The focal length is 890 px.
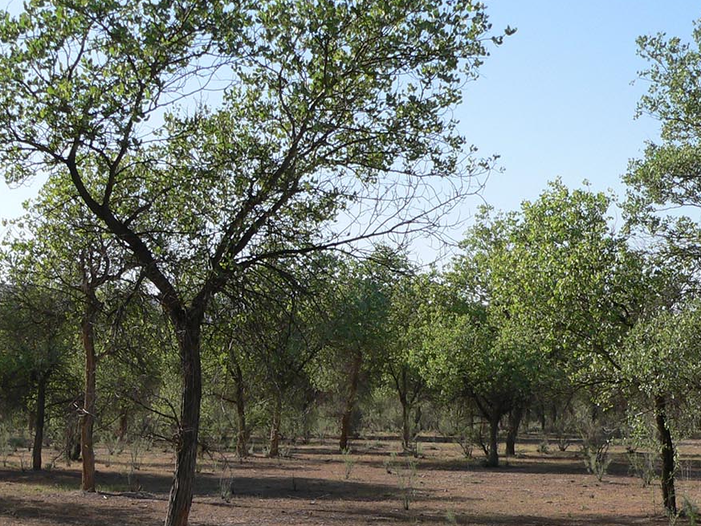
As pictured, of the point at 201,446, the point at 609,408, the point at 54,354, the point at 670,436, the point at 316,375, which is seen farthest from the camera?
the point at 316,375

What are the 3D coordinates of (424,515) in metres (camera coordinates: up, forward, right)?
(-5.85, 20.33, 1.71)

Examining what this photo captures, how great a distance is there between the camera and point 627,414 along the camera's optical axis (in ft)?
60.1

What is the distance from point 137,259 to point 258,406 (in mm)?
32634

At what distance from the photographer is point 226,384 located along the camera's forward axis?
36658 millimetres

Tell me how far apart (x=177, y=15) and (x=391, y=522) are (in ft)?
41.5

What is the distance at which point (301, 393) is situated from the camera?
45964mm

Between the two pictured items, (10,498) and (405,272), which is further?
(10,498)

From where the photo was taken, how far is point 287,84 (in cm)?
1063

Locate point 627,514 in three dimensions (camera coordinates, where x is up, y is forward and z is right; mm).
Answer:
(-6038, 20986, 6659)

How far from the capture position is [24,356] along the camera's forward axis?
29251 mm

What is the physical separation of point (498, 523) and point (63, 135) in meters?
13.1

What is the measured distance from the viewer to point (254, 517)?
19.6 metres

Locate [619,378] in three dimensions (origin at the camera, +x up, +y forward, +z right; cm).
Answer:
(-246, 1877, 573)

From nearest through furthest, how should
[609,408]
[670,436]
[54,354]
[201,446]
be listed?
[201,446] < [670,436] < [54,354] < [609,408]

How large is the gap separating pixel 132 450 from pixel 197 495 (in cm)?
736

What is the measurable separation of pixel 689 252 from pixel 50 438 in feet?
116

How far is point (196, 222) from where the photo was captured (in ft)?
35.3

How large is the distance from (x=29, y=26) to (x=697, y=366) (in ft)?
37.7

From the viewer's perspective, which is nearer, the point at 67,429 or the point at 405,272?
the point at 405,272

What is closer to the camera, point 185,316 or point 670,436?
point 185,316

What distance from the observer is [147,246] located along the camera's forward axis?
11104mm

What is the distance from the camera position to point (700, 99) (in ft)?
55.6
